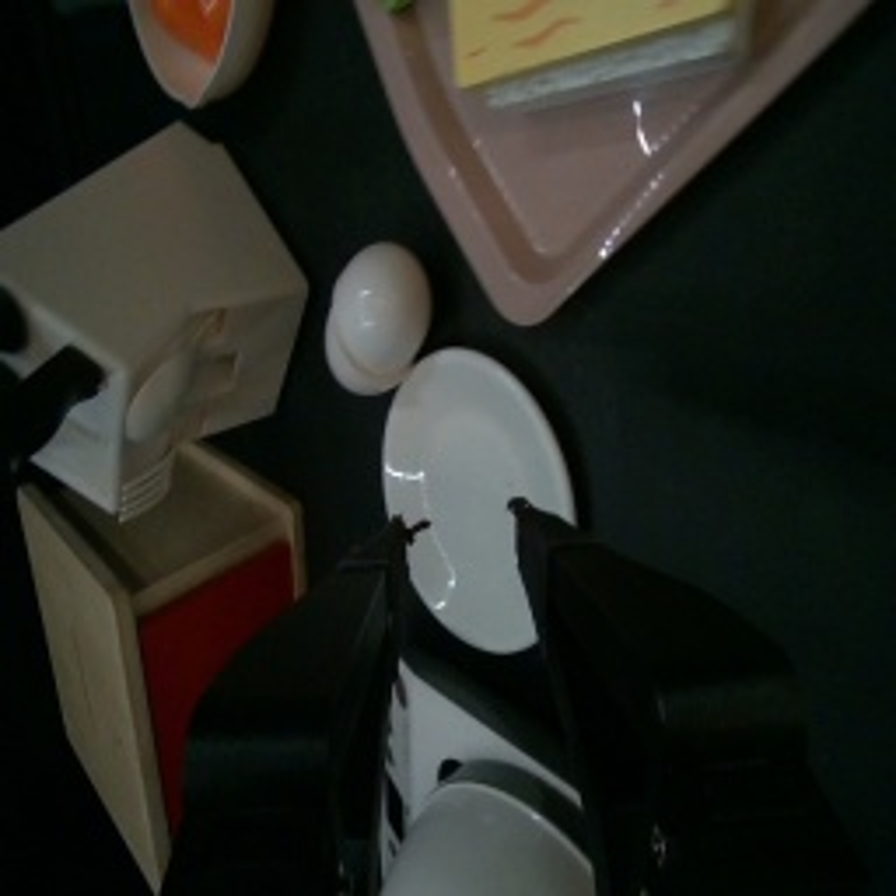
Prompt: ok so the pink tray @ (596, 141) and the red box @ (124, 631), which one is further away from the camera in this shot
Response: It would be the red box.

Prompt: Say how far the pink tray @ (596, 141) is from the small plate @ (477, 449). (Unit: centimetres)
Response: That's roughly 9.7 cm.

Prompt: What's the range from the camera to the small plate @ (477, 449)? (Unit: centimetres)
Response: The camera is 22.6 cm from the small plate @ (477, 449).

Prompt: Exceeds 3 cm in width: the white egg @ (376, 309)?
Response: Yes

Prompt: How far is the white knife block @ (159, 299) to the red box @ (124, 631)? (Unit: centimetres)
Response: About 12.4 cm apart.

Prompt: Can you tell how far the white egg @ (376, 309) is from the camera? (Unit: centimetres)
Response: I'd say 20.8 cm.

